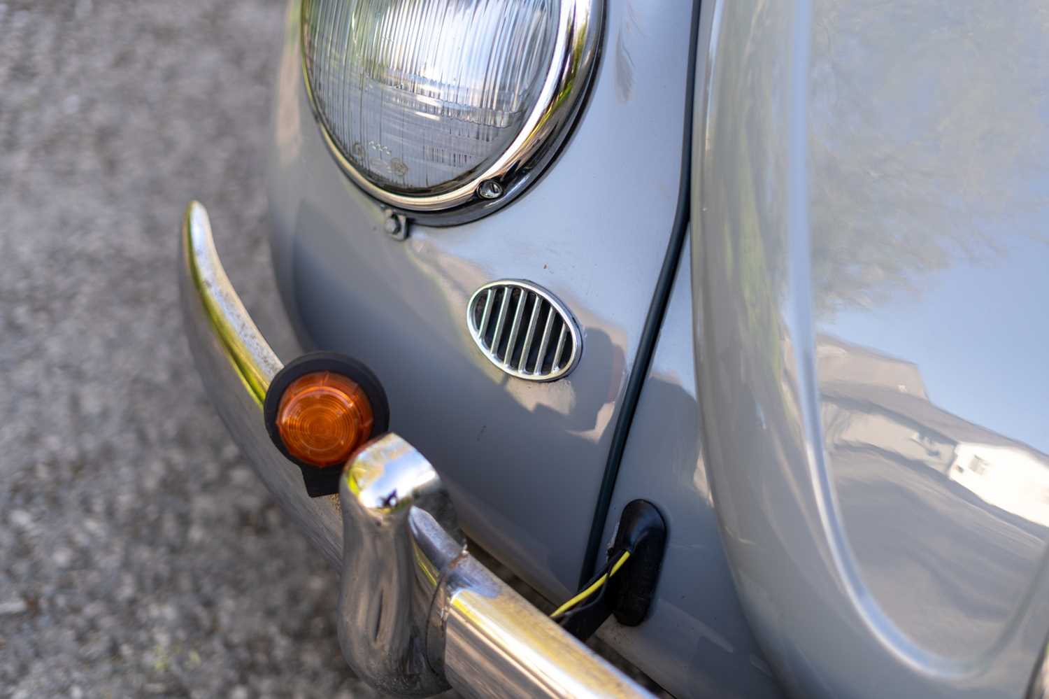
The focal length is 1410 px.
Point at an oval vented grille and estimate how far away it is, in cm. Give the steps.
Position in the image: (524, 329)
Opposite edges: (473, 295), (574, 365)
Size in pixels = √((574 - 473)² + (365 - 295)²) = 123 px
True size ≈ 9.0 cm
Distance from the camera = focal length × true size / size in pixels = 1410 × 9.0 / 123 = 103.2 cm
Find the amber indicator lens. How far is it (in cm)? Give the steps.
Position in the image: (323, 418)
Opposite edges: (284, 445), (363, 390)
Size in pixels = √((363 - 284)² + (445 - 390)²) = 96 px
True size ≈ 6.4 cm
Distance from the camera = focal length × true size / size in pixels = 1410 × 6.4 / 96 = 94.0 cm
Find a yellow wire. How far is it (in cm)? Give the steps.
Position in the image: (591, 588)
Opposite edges: (552, 618), (629, 555)
Size in pixels = √((629 - 552)² + (618 - 555)²) = 99 px
True size ≈ 6.9 cm
Distance from the camera = focal length × true size / size in pixels = 1410 × 6.9 / 99 = 98.3 cm
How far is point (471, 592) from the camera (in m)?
0.88
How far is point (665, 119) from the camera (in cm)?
99.7
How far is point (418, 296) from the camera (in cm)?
108.9
